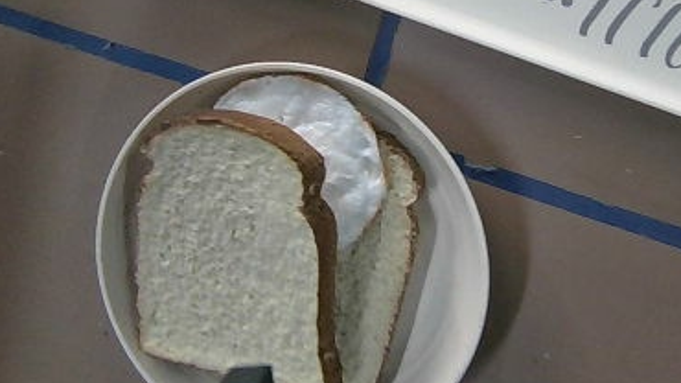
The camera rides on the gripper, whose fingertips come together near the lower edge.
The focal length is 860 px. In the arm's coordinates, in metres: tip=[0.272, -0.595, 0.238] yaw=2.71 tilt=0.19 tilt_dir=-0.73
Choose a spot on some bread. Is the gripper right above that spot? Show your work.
Bread: at (236, 229)
Going straight down, the gripper lands at: (590, 160)
Gap right in the image ≈ -0.160 m
Gap up in the image ≈ -0.026 m
Image right, in the arm's axes = (cos(yaw), sin(yaw)) = (cos(2.71), sin(2.71)) = (-0.908, 0.418)
Image up, in the arm's axes = (-sin(yaw), cos(yaw)) = (-0.418, -0.908)
Move = gap right × image right + gap up × image up = -0.160 × (-0.908, 0.418) + (-0.026) × (-0.418, -0.908) = (0.156, -0.043) m
New position = tip + move = (0.272, -0.595) + (0.156, -0.043) = (0.428, -0.638) m
Length of the move = √(0.156² + (-0.043)²) = 0.162 m
Lined up (within 0.02 m)? 0.162 ≥ 0.02, so no
